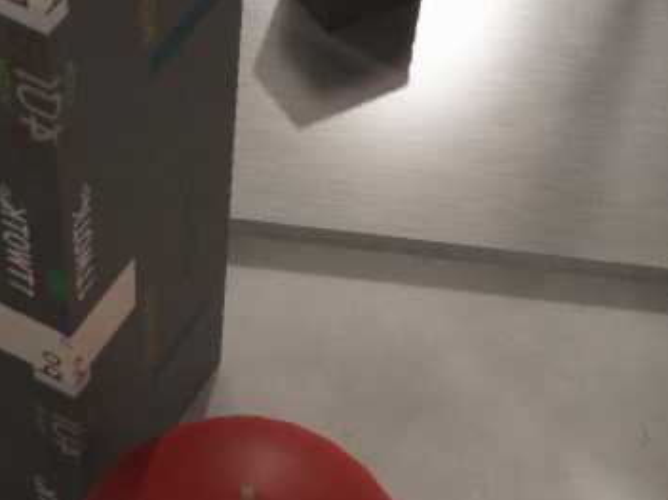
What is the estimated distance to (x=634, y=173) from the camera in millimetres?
475

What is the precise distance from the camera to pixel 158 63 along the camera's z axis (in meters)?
0.29

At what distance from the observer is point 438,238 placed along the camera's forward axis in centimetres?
45.1

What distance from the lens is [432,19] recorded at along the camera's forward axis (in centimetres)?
50.9

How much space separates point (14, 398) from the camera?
34.1 centimetres

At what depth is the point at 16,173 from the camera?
27.7 centimetres

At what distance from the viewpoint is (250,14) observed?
502 millimetres

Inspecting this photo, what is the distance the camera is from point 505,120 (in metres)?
0.48

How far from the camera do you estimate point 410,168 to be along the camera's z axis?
0.47 m
